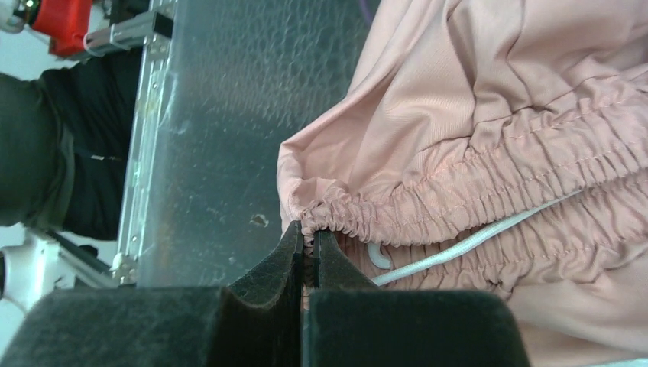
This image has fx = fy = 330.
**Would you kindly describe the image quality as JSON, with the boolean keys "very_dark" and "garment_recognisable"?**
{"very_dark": false, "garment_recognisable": true}

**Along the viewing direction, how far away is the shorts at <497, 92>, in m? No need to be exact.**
0.14 m

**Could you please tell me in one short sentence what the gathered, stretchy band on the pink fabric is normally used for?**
It normally keeps a garment snugly in place on the wearer's body.

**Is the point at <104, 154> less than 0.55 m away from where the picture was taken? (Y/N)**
N

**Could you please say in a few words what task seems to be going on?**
Handling a garment

